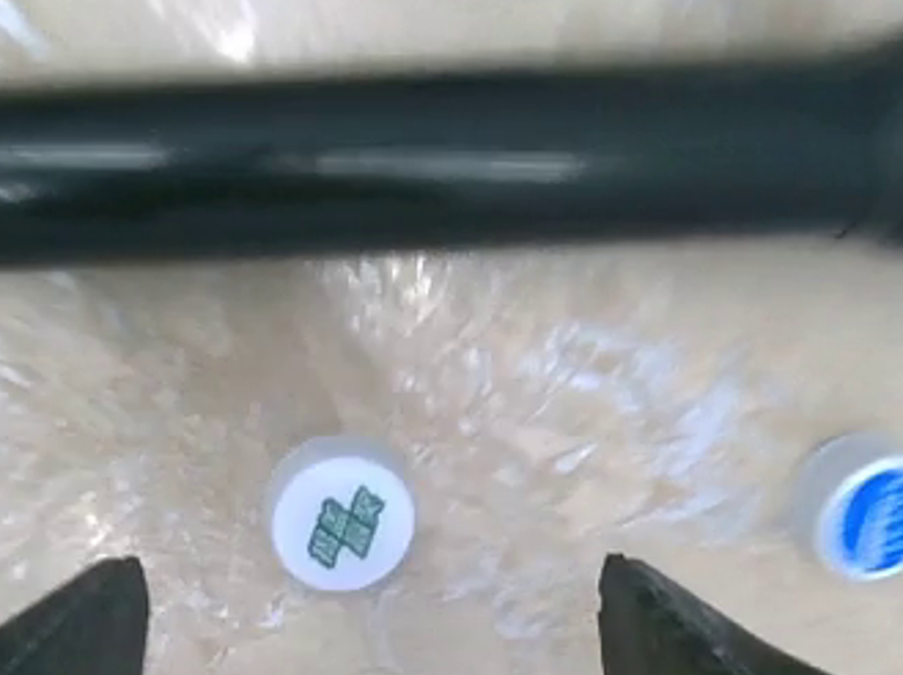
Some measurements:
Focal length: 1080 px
the white cap at pixel (338, 492) - width: 2.9 centimetres
the white cap at pixel (338, 492) depth from viewpoint: 21.2 centimetres
